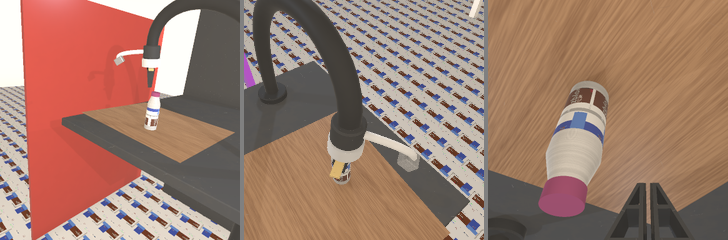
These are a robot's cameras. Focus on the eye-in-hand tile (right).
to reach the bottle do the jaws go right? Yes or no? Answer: no
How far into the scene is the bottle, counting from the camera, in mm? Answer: 156 mm
